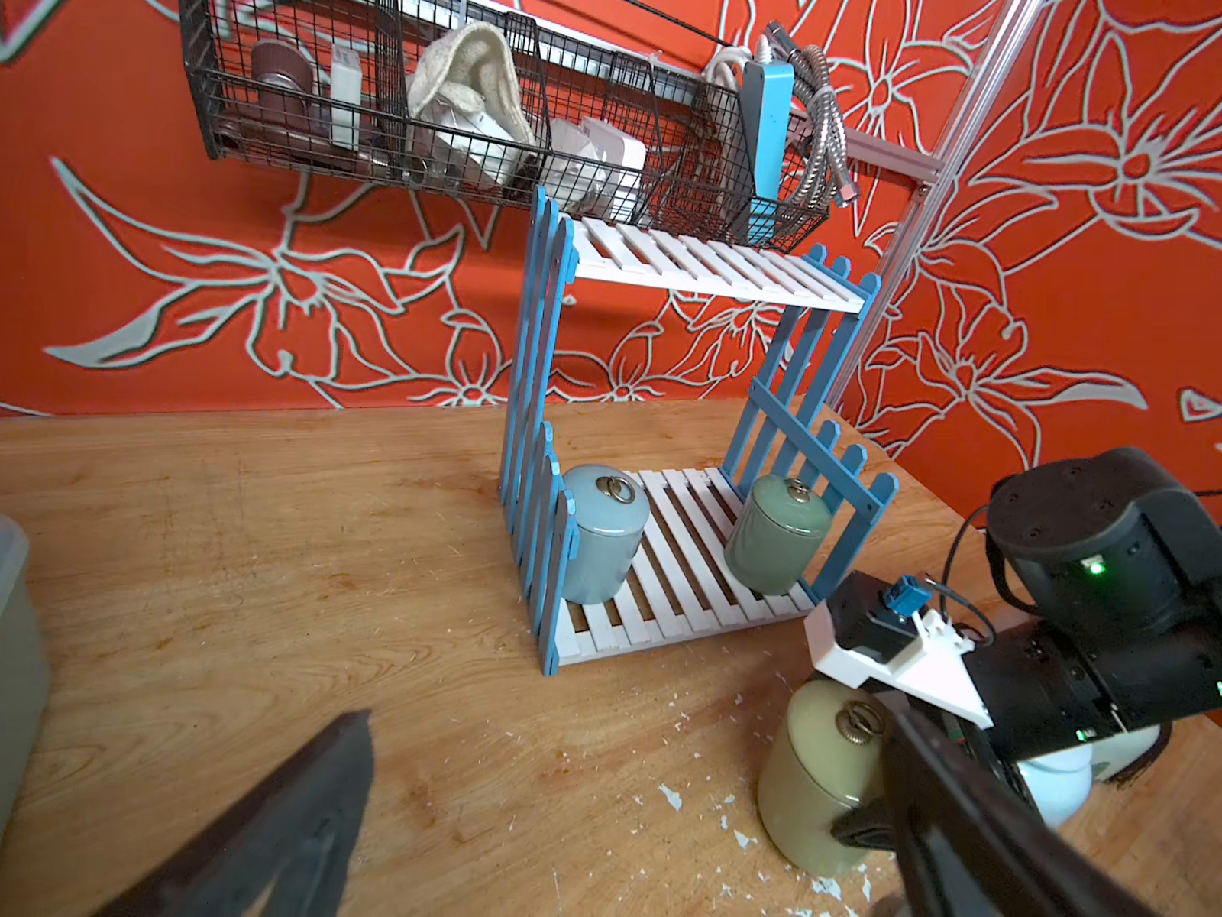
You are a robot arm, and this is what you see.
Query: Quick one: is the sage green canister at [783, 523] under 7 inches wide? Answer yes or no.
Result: yes
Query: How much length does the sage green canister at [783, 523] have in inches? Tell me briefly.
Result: 4.3 inches end to end.
